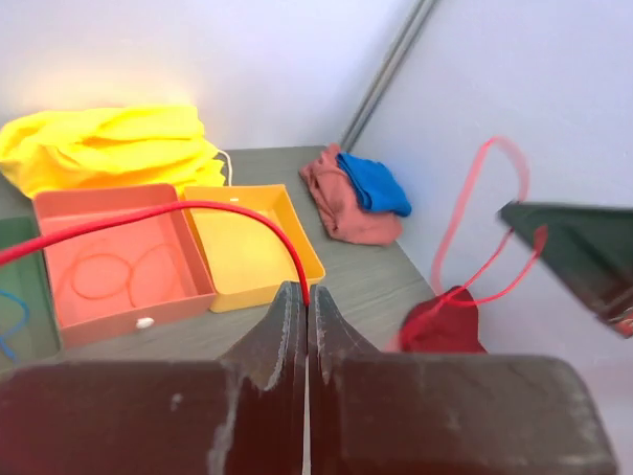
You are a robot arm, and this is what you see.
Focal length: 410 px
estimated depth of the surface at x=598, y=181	61.2cm
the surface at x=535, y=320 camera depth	71.6cm
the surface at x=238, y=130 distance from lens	81.9cm
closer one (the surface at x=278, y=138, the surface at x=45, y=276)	The surface at x=45, y=276
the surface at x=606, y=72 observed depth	58.5cm
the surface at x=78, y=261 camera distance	55.2cm
